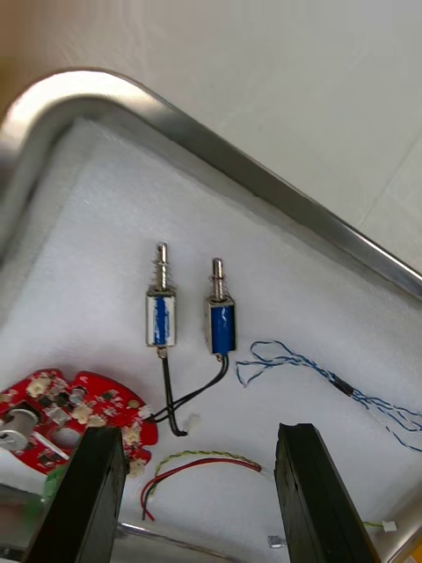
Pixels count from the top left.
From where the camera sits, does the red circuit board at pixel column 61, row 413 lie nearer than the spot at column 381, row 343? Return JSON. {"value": true}
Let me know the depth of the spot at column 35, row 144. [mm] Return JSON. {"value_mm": 138}
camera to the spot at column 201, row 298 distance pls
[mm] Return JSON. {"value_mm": 193}
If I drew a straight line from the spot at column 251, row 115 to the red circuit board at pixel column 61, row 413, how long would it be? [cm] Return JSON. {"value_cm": 19}
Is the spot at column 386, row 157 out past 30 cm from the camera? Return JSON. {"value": false}
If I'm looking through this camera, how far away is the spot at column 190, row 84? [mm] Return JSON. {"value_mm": 161}
